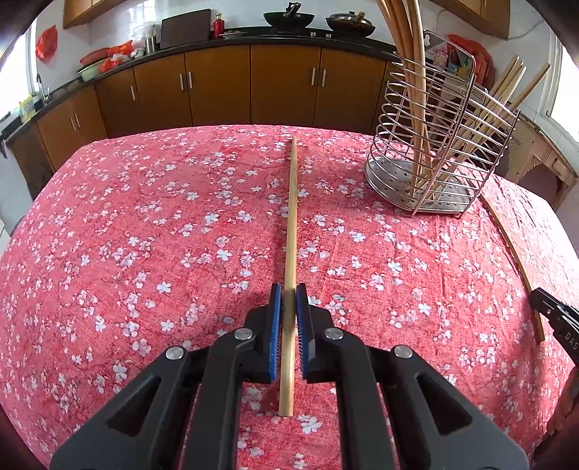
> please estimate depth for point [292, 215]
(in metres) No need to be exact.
0.16 metres
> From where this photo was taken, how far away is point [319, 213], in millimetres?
175 millimetres
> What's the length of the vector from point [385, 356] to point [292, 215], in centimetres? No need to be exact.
12 centimetres
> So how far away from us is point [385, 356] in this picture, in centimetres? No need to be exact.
7 centimetres
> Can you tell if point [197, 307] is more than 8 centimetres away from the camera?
yes
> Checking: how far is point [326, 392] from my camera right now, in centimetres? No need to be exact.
9 centimetres
